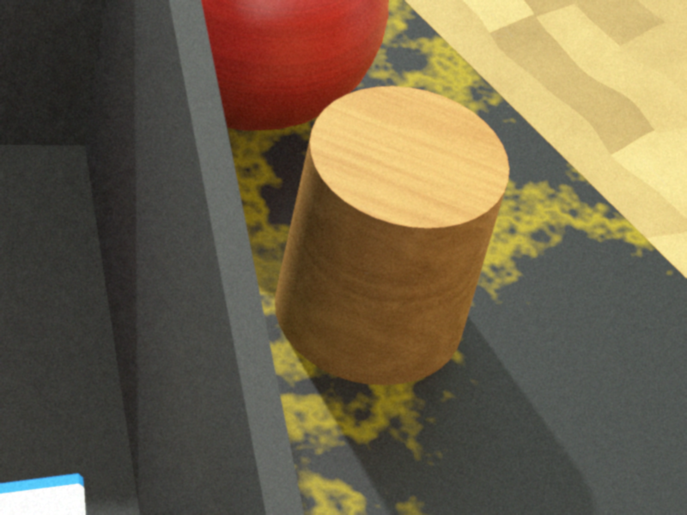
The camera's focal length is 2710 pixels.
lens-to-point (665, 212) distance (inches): 69.7
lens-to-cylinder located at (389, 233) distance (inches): 26.6
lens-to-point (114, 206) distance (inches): 27.8
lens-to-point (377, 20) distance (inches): 29.5
